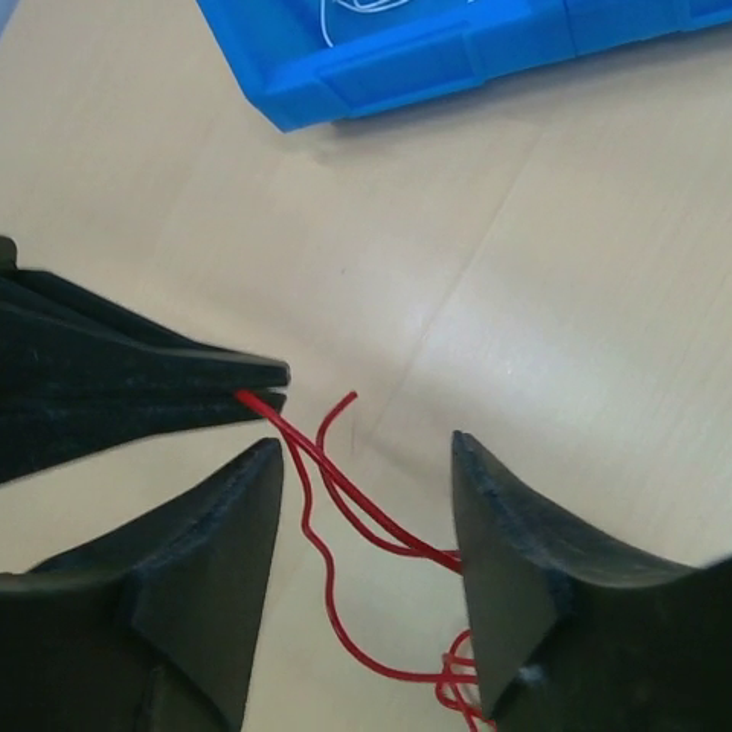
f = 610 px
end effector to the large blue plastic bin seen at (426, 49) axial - 7.4 inches
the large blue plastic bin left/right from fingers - Right: 0.9 inches
